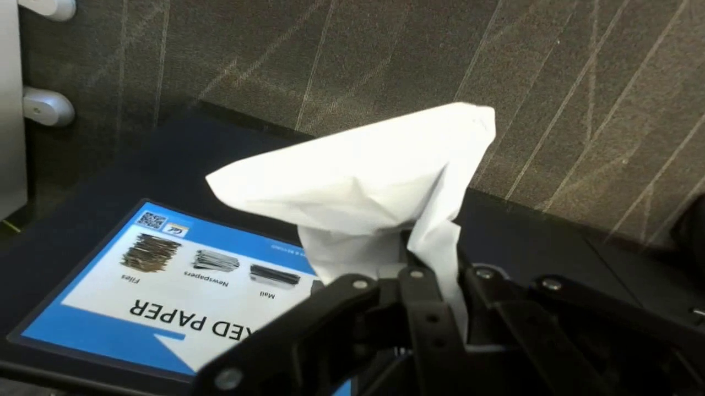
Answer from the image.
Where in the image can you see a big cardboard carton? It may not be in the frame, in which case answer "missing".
missing
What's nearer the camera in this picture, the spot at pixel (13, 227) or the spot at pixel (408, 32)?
the spot at pixel (408, 32)
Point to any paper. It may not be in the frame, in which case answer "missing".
(374, 170)
